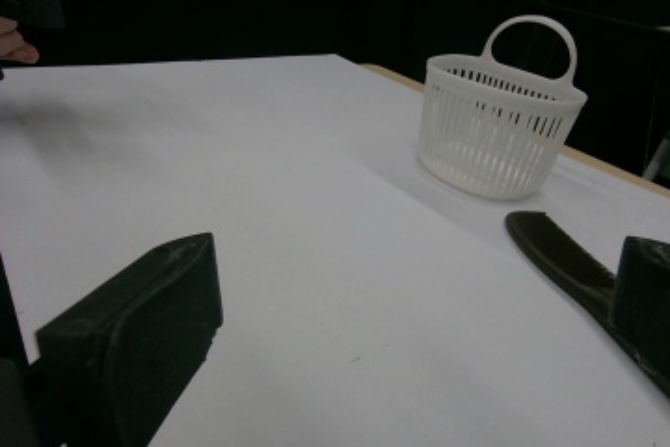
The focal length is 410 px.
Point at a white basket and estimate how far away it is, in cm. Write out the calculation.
Location: (501, 112)
Opposite edges: (424, 95), (577, 115)
Size in pixels = sqrt((577 - 424)**2 + (115 - 95)**2) = 154 px
Actual size ~ 12.7 cm
Distance from the camera = focal length * actual size / size in pixels = 410 * 12.7 / 154 = 33.8 cm
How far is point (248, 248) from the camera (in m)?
0.263
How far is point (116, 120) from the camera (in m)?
0.391
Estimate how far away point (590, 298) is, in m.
0.254
